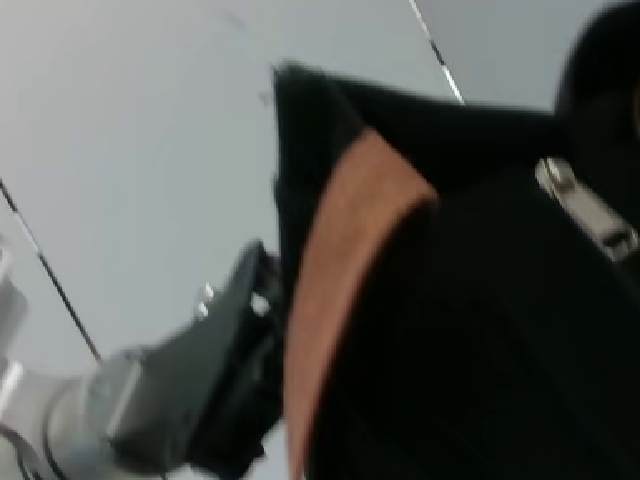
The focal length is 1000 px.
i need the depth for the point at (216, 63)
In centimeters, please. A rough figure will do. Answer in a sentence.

In this image, the depth of the point at (216, 63) is roughly 90 centimeters.

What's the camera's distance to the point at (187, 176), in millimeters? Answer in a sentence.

In this image, the depth of the point at (187, 176) is roughly 884 millimeters.

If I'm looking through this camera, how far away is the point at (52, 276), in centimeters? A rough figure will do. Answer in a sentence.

From where the picture was taken, the point at (52, 276) is about 85 centimeters away.

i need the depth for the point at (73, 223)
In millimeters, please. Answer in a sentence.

Relative to the camera, the point at (73, 223) sits at a depth of 854 millimeters.

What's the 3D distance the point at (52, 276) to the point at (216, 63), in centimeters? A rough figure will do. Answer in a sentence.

The segment joining the point at (52, 276) and the point at (216, 63) has a length of 23 centimeters.

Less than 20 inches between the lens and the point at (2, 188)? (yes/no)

No.

